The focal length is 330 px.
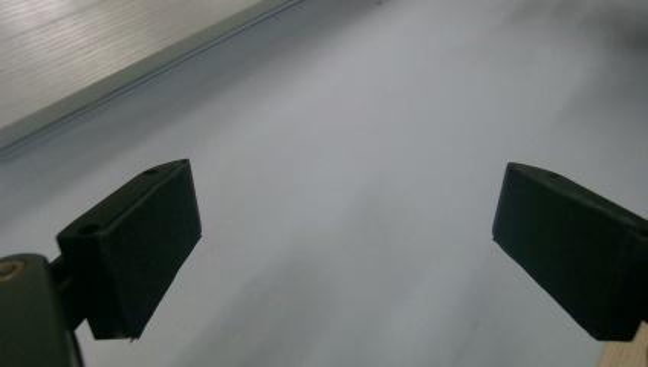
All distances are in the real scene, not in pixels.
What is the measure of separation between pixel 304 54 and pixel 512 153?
0.145m

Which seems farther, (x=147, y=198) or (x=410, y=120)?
(x=410, y=120)

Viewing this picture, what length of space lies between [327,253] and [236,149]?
0.075 meters

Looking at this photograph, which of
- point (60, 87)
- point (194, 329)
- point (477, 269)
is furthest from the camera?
point (60, 87)

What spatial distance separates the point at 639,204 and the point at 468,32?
160 millimetres

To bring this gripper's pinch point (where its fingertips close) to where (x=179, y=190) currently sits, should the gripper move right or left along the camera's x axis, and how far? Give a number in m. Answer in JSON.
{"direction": "left", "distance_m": 0.048}

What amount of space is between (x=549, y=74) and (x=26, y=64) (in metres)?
0.328

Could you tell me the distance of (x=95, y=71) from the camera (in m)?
0.181

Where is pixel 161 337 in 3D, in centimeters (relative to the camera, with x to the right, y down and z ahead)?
(-6.3, 5.9, 12.7)

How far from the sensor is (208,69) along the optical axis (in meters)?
0.210

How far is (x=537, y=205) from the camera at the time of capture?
8.0 centimetres

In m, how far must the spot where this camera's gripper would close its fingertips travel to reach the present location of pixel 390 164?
0.075

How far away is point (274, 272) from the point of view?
14.4cm

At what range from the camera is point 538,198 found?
7.9 centimetres

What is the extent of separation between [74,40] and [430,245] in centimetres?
23.0

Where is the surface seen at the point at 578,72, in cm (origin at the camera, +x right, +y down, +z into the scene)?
(18.5, -8.1, 23.9)

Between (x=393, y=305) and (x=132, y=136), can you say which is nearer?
(x=393, y=305)

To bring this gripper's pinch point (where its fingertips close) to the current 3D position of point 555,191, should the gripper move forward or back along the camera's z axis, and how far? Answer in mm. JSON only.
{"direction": "back", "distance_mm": 37}

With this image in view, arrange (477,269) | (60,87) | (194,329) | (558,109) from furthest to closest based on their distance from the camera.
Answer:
1. (558,109)
2. (60,87)
3. (477,269)
4. (194,329)

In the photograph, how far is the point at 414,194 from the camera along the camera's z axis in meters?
0.171

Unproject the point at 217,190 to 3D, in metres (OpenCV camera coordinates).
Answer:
(-0.052, 0.003, 0.164)

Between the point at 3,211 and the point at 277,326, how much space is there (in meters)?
0.134

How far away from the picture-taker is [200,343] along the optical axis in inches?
4.98

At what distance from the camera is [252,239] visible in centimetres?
15.1

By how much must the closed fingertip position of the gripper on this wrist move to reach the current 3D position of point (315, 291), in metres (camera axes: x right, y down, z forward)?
(-0.014, 0.044, 0.029)

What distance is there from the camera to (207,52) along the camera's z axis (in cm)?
21.8
